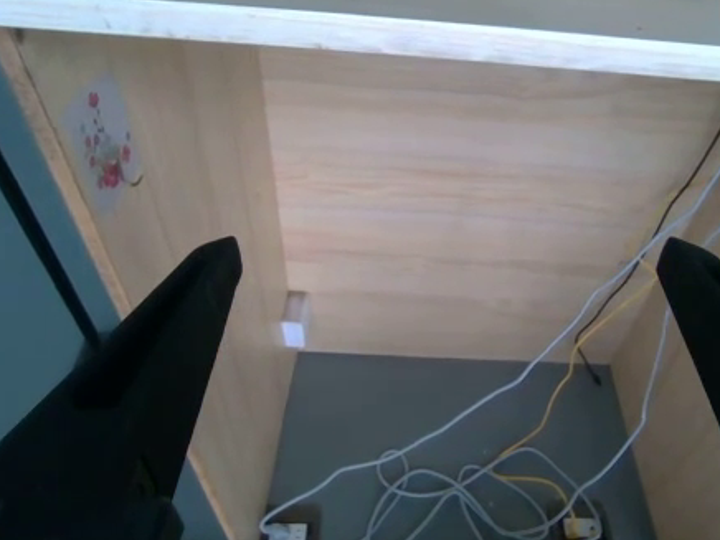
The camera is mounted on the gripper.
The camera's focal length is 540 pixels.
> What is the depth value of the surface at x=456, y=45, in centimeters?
21 centimeters.
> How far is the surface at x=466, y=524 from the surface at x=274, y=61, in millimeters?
948 millimeters.
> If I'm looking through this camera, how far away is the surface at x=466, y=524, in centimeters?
114 centimeters.
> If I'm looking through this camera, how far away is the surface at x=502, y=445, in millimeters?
1236 millimeters.
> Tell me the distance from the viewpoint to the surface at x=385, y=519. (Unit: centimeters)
115 centimeters.
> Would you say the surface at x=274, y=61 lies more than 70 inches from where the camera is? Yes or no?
No.
